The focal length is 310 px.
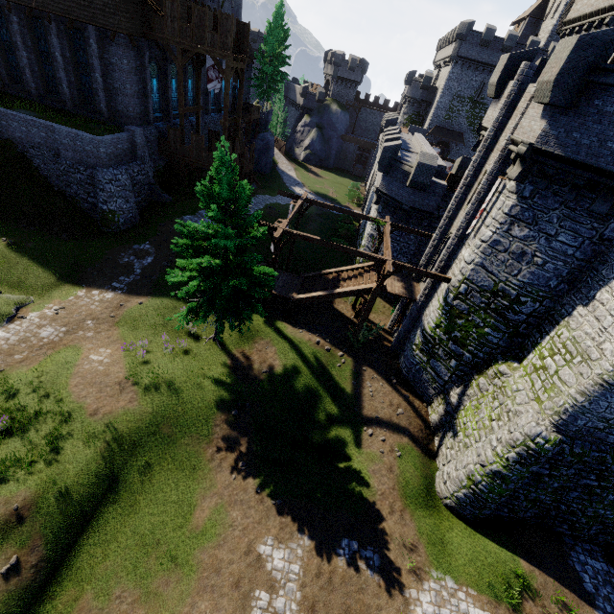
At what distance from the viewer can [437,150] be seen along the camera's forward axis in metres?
41.3

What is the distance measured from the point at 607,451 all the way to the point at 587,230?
8402mm

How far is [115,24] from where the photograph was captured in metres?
20.8

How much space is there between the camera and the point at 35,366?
15758mm

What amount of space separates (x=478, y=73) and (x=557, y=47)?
44.3m

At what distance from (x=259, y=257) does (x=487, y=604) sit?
53.0ft

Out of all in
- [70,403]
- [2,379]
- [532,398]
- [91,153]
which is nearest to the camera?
[532,398]

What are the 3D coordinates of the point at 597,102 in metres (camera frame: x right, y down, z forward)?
(9.54, -6.73, 10.09)

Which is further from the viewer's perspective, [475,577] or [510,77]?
[510,77]

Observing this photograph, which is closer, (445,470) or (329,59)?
(445,470)

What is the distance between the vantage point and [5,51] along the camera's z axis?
76.9ft

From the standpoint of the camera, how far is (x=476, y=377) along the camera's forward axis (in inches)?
632

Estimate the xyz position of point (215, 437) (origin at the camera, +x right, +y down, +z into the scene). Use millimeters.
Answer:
(-4367, 6242, 14633)

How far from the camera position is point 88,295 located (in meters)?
19.9

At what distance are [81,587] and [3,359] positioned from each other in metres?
11.9

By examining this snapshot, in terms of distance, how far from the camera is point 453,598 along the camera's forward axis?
1141 cm

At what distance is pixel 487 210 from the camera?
14664 millimetres

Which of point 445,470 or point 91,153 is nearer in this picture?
point 445,470

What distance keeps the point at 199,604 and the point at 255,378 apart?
9.15 meters

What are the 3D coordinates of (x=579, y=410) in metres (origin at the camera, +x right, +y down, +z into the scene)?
(9.88, 3.73, 11.12)

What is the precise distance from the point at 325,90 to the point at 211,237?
6245cm

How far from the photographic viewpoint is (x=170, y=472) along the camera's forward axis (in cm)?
1331

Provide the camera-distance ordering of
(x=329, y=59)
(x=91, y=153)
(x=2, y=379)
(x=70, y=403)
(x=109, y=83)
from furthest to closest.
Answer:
(x=329, y=59), (x=109, y=83), (x=91, y=153), (x=2, y=379), (x=70, y=403)
